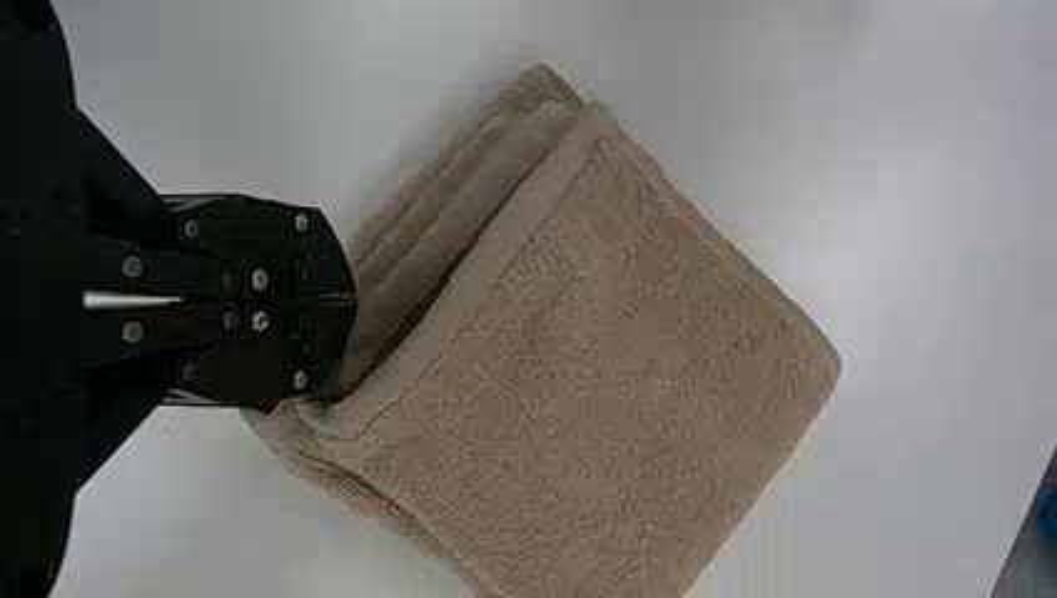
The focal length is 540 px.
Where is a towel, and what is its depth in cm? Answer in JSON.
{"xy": [599, 362], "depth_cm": 24.4}
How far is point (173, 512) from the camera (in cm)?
22.3
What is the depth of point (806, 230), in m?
0.302
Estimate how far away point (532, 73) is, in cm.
25.9
